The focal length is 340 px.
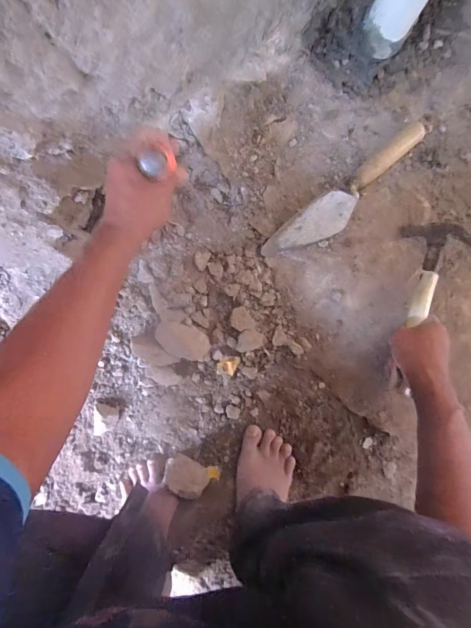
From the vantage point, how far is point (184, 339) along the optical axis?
520mm

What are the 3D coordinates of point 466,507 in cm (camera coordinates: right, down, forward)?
(24.4, 20.4, 36.0)

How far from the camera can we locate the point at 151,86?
1.351 feet

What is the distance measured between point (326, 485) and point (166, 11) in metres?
0.69

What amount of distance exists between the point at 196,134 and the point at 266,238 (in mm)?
184

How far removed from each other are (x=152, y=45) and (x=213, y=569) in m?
0.74

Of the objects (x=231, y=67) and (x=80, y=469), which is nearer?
(x=231, y=67)

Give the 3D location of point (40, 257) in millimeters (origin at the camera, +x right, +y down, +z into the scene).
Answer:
(-252, -73, 440)

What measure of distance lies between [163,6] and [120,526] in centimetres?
58.3

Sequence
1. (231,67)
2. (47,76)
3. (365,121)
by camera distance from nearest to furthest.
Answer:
(47,76) → (231,67) → (365,121)

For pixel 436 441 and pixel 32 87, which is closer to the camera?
pixel 32 87

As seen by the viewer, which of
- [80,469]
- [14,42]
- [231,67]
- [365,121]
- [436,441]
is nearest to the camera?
[14,42]

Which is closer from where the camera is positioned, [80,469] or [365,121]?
[365,121]

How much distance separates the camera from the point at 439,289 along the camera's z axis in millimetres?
557

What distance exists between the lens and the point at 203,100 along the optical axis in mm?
478

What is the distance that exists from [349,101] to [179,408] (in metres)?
0.57

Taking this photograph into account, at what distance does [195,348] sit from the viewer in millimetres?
531

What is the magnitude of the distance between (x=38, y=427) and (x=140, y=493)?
0.850ft

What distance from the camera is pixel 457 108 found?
21.10 inches

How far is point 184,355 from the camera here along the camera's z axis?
52.1cm

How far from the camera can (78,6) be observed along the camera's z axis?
28.2cm

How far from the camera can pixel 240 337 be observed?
562mm

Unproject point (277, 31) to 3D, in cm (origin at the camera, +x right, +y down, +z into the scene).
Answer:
(5.6, -37.6, 45.4)
